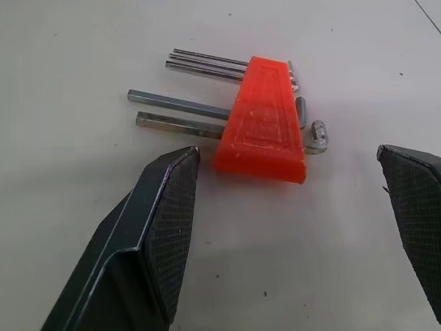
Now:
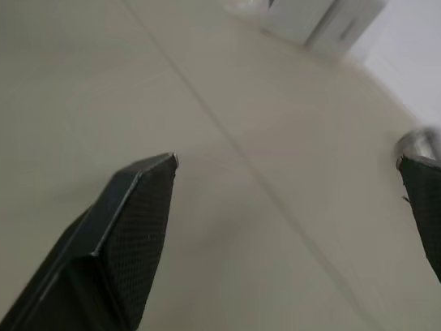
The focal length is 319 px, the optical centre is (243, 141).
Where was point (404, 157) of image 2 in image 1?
on the gripper
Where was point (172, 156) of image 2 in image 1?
on the gripper
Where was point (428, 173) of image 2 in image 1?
on the gripper
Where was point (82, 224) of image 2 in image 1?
on the gripper
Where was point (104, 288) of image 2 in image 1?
on the gripper
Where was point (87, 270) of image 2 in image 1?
on the gripper
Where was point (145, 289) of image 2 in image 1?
on the gripper
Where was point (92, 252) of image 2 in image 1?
on the gripper
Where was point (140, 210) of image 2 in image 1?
on the gripper
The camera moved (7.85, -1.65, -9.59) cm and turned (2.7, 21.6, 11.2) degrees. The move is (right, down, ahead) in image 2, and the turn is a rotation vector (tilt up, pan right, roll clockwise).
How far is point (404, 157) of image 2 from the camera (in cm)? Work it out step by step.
Match in image 1: it moves with the camera, so can't triangulate
Depth by eye ≈ 9.9 cm
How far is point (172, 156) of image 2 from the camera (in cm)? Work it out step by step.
Match in image 1: it moves with the camera, so can't triangulate
Depth by eye ≈ 10.3 cm
